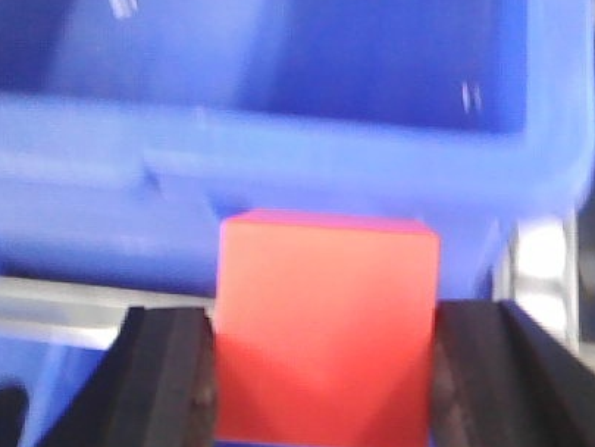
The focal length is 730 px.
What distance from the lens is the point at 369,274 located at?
110 mm

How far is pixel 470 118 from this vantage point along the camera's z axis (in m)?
0.378

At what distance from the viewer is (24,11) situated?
0.444m

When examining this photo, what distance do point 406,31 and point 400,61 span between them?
0.020 metres

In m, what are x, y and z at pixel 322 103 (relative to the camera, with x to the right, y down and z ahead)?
(0.014, -0.066, 0.393)

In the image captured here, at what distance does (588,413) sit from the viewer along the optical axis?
0.080m

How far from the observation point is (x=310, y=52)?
407 mm

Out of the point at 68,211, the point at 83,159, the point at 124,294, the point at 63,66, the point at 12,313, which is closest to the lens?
the point at 83,159

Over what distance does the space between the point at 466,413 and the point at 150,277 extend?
0.852ft

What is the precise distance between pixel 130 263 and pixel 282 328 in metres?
0.222

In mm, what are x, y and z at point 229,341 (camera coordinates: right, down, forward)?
(-10, 18, 111)

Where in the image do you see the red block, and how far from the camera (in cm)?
[323, 330], 11.1 cm

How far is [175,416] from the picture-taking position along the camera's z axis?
0.087 meters

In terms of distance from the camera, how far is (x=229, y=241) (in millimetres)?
112

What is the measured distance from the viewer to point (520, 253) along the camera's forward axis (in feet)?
1.184

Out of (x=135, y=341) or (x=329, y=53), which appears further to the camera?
(x=329, y=53)

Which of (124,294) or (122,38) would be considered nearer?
(124,294)
